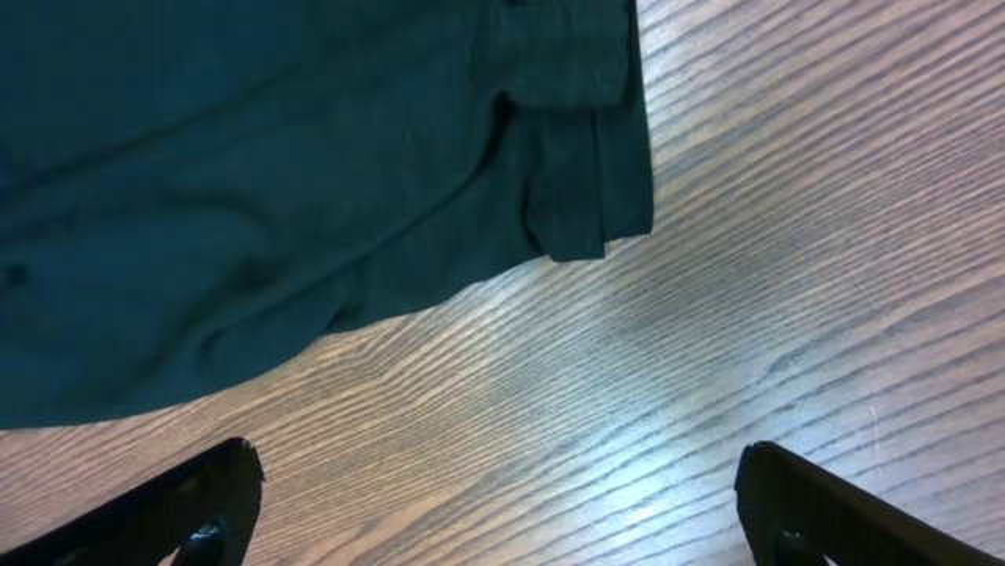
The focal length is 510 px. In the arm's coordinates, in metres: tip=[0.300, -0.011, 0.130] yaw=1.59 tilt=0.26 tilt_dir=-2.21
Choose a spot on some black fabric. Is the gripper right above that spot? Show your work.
Black fabric: at (291, 162)
Spot straight below the gripper: (565, 275)
Gap right in the picture ≈ -0.133 m
Gap up in the picture ≈ 0.049 m
Picture right, in the arm's axes = (cos(yaw), sin(yaw)) = (cos(1.59), sin(1.59)) = (-0.019, 1.000)
Picture up, in the arm's axes = (-sin(yaw), cos(yaw)) = (-1.000, -0.019)
Move = gap right × picture right + gap up × picture up = -0.133 × (-0.019, 1.000) + 0.049 × (-1.000, -0.019) = (-0.046, -0.134) m
Target = tip + move = (0.300, -0.011) + (-0.046, -0.134) = (0.254, -0.145) m
Length of the move = √((-0.046)² + (-0.134)²) = 0.142 m
Lined up (within 0.02 m)? 0.142 ≥ 0.02, so no
